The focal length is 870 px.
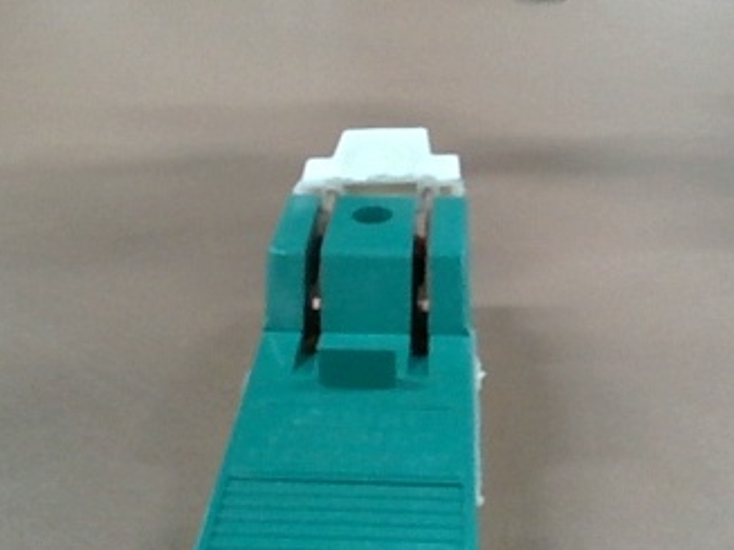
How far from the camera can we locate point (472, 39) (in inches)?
19.09

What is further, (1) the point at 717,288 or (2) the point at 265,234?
(2) the point at 265,234

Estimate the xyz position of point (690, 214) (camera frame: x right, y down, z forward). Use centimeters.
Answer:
(11.0, -2.1, 29.2)

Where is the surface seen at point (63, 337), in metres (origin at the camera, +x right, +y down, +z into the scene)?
(-0.082, 0.017, 0.238)

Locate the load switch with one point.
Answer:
[342,519]

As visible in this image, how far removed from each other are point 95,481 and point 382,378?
0.072 m

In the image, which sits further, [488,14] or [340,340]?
[488,14]

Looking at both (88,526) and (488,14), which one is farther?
(488,14)

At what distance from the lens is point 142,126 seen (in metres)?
0.379

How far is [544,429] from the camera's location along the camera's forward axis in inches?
7.84

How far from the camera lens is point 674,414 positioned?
0.202 meters

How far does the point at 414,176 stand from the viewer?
0.677 ft

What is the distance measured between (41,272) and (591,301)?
16.6 centimetres

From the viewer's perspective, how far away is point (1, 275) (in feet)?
0.884

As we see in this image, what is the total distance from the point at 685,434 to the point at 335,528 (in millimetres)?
99

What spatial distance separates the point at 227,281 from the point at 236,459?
11.9cm

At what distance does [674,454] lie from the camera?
19.0 centimetres

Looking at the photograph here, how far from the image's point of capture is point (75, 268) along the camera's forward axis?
272mm
